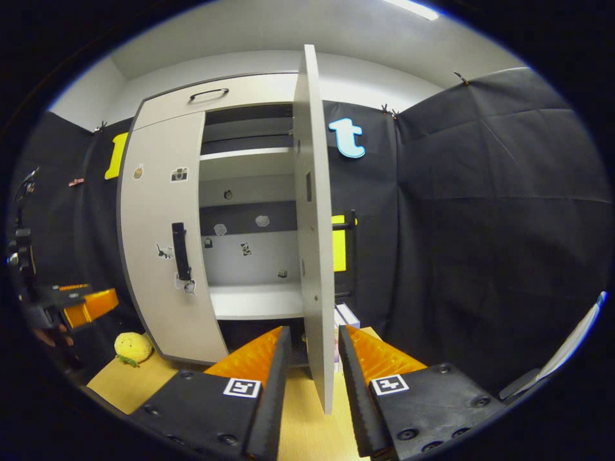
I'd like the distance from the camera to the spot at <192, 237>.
about 18.6 in
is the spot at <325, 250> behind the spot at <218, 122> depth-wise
no
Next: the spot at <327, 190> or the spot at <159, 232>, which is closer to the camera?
the spot at <327, 190>
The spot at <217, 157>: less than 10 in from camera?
no
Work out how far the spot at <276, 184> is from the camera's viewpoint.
about 30.9 in
